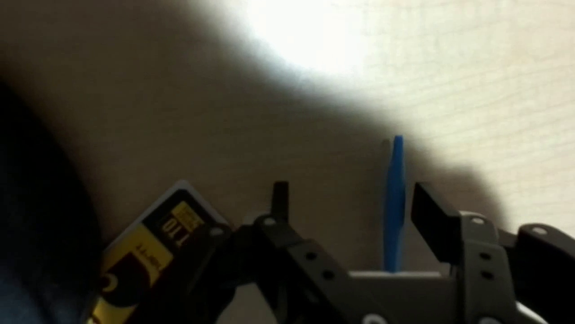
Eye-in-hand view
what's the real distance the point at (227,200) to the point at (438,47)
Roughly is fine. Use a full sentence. Taking depth into account, the point at (227,200) and the point at (438,47) are 5 inches apart.
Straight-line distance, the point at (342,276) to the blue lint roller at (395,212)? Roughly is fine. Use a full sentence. As the crow flies, the point at (342,276) to the blue lint roller at (395,212) is 4 inches.
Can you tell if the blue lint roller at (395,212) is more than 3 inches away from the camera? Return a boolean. True
